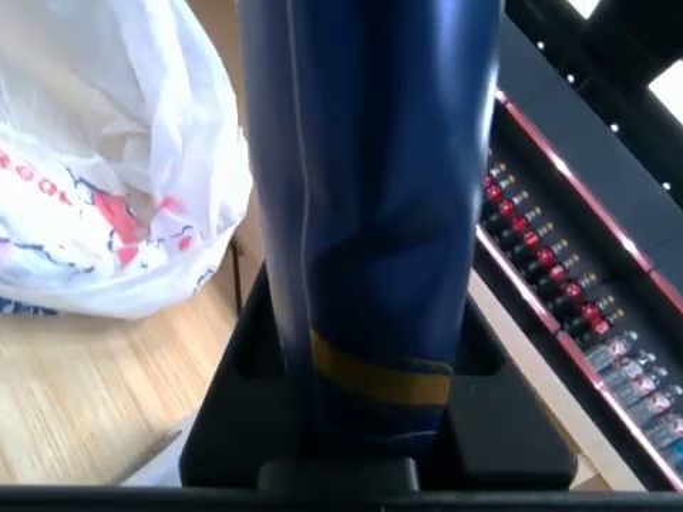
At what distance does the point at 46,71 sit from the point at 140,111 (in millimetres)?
72

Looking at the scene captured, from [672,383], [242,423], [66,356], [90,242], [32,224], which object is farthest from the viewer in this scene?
[672,383]

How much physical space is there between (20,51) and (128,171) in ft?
0.367

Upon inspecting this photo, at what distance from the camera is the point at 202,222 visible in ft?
1.034

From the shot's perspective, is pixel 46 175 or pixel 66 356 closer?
pixel 66 356

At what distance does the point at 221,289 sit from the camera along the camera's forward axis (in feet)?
1.314

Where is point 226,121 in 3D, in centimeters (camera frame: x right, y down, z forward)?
(-9.1, -10.6, 36.4)

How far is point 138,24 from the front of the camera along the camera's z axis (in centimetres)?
32.4

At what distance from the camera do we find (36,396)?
0.599ft

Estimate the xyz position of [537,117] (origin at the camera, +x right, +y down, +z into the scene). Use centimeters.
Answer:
(78.8, -56.1, 192.0)

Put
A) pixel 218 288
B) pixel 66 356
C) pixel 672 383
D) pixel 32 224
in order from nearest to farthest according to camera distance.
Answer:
pixel 66 356 < pixel 32 224 < pixel 218 288 < pixel 672 383

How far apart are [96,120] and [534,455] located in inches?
15.95

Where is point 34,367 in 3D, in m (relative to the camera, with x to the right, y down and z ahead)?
(-0.130, 0.048, 0.190)

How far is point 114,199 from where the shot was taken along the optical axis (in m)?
0.332

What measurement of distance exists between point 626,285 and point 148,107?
73.49 inches

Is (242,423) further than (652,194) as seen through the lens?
No

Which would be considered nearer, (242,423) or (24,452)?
(242,423)

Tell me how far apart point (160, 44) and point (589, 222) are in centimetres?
182.1

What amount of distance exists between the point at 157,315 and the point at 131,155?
15.0cm

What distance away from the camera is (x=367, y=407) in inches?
2.57

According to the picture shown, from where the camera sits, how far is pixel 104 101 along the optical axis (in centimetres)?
37.5

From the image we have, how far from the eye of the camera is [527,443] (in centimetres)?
6.8

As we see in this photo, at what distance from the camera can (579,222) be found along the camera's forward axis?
1.809m
